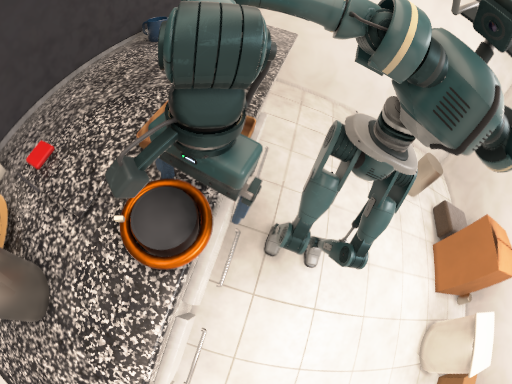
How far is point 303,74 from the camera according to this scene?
2.11 m

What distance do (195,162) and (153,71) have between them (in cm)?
43.9

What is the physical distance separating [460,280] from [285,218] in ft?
5.29

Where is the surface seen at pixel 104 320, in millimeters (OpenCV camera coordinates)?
(-190, 161, 181)

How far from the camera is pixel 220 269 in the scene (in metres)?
1.10

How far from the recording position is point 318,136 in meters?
1.86

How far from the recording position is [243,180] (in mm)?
184

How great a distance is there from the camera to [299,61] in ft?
6.54

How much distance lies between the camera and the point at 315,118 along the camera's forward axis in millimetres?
2012

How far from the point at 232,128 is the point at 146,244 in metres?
0.17

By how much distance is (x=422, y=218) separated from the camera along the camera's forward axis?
1645 mm

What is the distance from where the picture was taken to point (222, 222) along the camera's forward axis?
0.72m

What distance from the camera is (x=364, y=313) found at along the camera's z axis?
1.09 metres

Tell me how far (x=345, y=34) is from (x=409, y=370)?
6.558 ft

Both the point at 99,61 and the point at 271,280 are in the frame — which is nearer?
the point at 99,61

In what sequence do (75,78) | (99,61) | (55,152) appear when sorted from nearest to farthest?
(55,152) → (75,78) → (99,61)

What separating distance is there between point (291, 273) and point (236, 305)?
1.221 feet

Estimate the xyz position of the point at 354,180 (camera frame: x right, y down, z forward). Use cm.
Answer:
(84.5, -9.9, 167.0)

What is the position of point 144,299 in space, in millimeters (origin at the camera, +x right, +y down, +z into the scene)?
(-138, 133, 211)

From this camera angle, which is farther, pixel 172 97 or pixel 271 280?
pixel 271 280

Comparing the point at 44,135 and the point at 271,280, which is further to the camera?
the point at 271,280

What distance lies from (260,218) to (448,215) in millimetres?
1915

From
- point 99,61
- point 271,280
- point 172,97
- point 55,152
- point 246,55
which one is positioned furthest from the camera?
point 271,280
